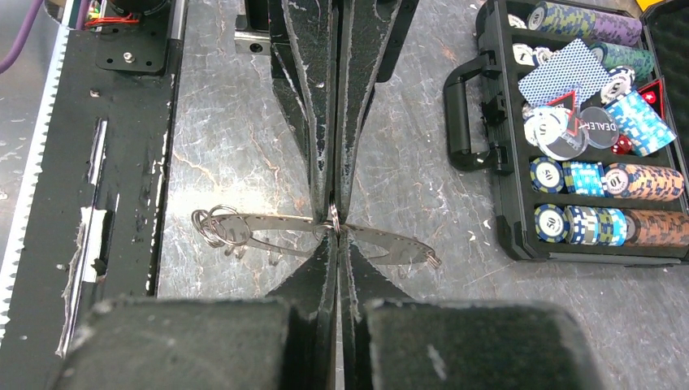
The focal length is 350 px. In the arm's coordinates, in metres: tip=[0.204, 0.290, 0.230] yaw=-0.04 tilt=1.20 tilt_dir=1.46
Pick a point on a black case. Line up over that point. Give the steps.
Black case: at (510, 153)
Where the gripper would land: (304, 276)
Error right in the picture ≈ 0.209 m
Error up in the picture ≈ 0.124 m
Picture right, in the arm's axes = (cos(yaw), sin(yaw)) = (cos(-0.04), sin(-0.04)) = (0.999, -0.040)
Picture up, in the arm's axes = (-sin(yaw), cos(yaw)) = (0.040, 0.999)
Move = error right · picture right + error up · picture up = 0.209 · (0.999, -0.040) + 0.124 · (0.040, 0.999) = (0.214, 0.116) m
New position = tip + move = (0.204, 0.290) + (0.214, 0.116) = (0.418, 0.406) m
Length of the move = √(0.214² + 0.116²) = 0.243 m
Lined up to begin with (within 0.02 m)? 0.243 ≥ 0.02, so no
